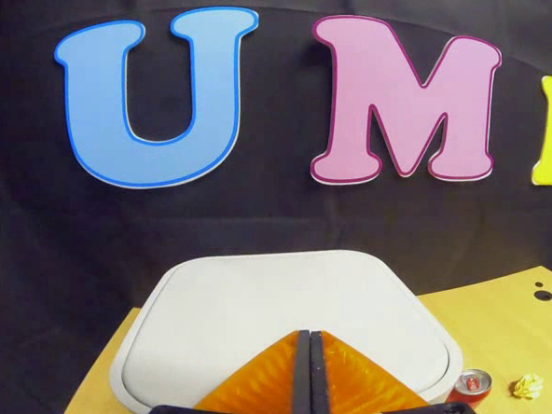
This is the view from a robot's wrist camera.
deeper of pixel (x=332, y=321) and pixel (x=430, y=329)	pixel (x=332, y=321)
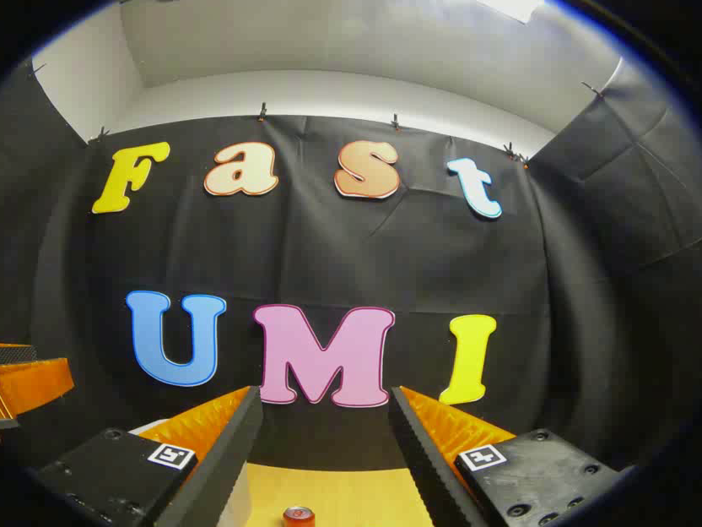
deeper of pixel (x=381, y=130) and pixel (x=93, y=257)	pixel (x=381, y=130)
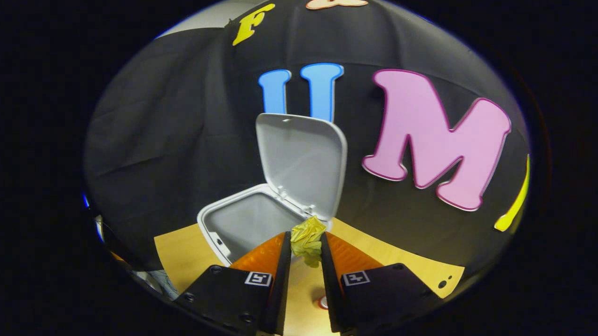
deeper of pixel (x=197, y=207) and pixel (x=261, y=273)	pixel (x=197, y=207)
